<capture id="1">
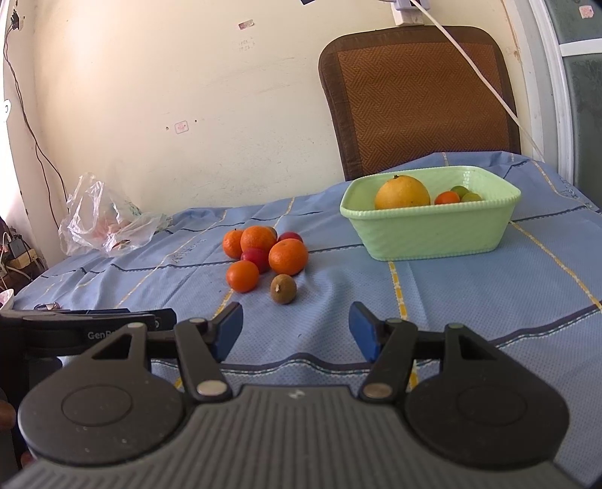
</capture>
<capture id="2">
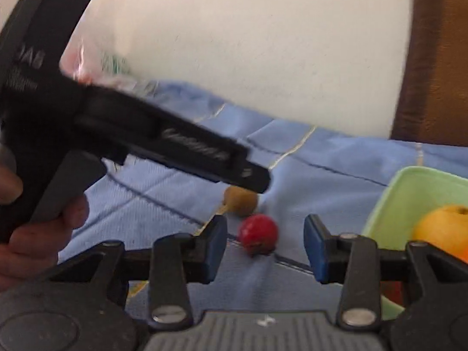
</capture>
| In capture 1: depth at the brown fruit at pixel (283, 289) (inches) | 8.6 |
